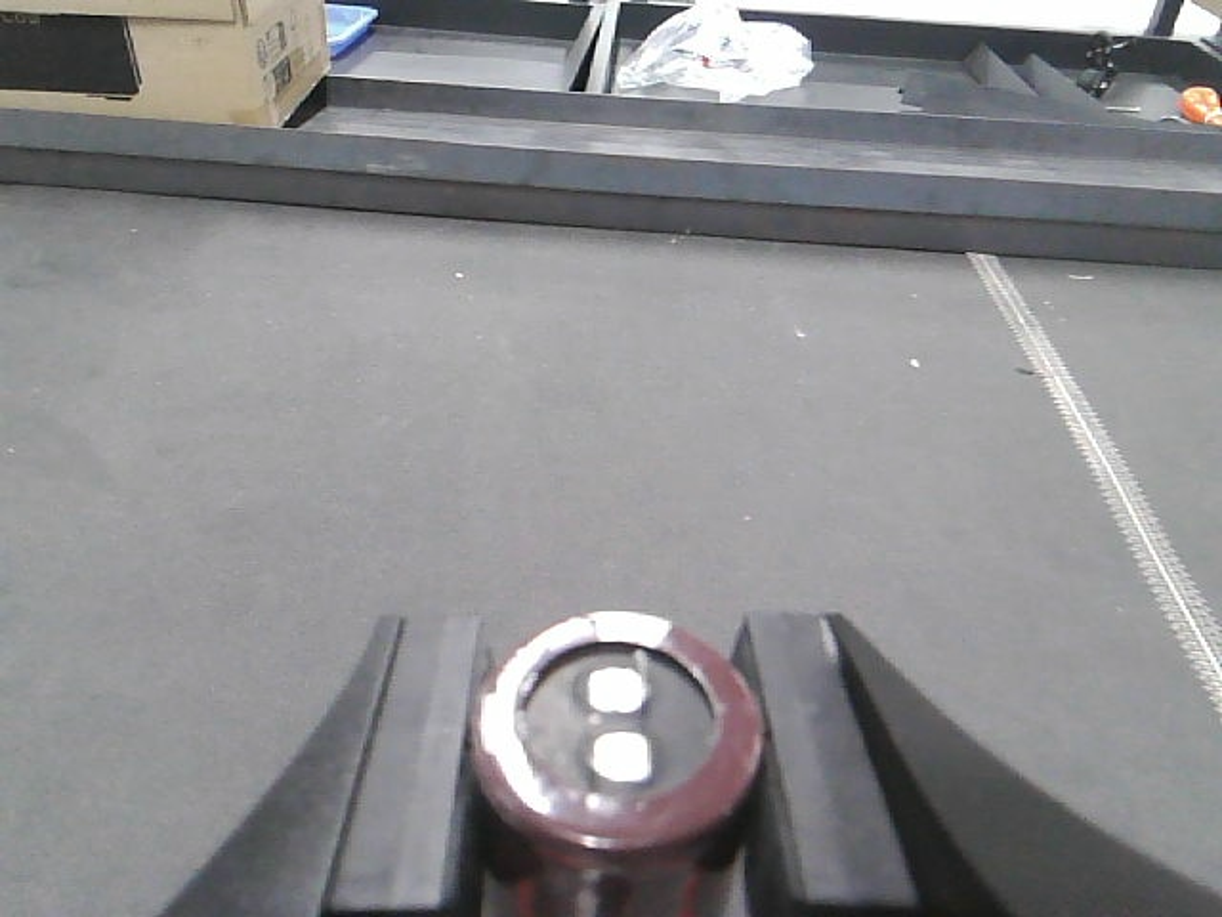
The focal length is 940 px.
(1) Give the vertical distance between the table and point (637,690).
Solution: Its height is 33.5 cm.
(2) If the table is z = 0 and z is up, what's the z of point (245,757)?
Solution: Its height is 0.0 cm.
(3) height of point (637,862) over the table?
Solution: Its height is 33.3 cm.
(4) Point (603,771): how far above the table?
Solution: It's 33.5 cm up.
